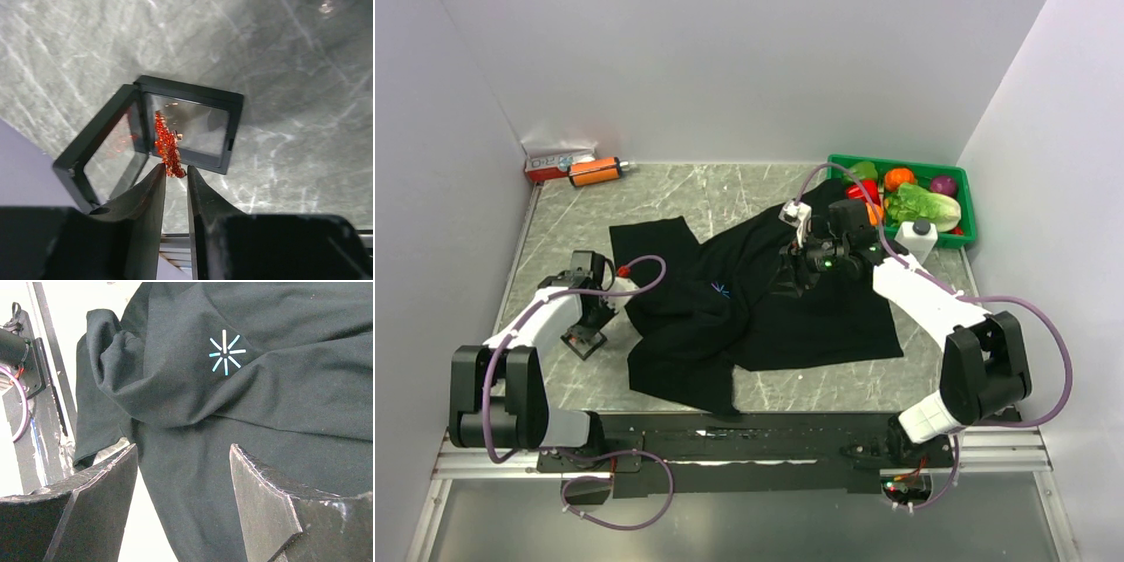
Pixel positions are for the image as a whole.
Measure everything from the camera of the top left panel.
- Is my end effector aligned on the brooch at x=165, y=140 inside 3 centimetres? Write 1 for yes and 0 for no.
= 1
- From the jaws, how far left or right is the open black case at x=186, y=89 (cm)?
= right: 0.6
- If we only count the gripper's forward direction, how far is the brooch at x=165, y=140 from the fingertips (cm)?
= 1.4
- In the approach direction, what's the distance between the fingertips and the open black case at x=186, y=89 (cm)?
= 3.1
